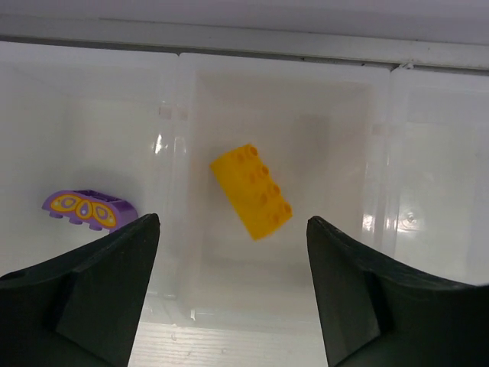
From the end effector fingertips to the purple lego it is 126 mm.
